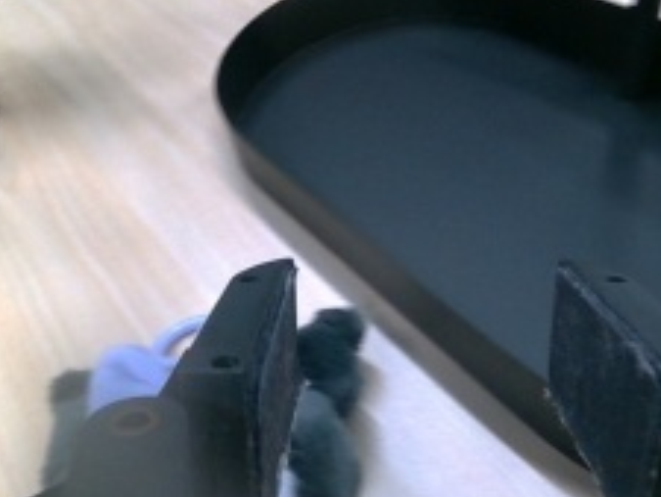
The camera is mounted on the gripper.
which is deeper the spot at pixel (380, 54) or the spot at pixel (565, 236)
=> My answer is the spot at pixel (380, 54).
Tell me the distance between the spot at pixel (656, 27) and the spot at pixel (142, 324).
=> Straight line: 21.7 cm.
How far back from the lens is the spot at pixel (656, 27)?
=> Roughly 23.4 cm from the viewpoint.
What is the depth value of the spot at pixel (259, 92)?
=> Estimated at 31.2 cm.
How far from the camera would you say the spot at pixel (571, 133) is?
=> 25.0 cm.
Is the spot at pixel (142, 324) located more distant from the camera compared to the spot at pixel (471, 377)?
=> yes
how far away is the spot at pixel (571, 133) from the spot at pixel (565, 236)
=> Around 5.7 cm.
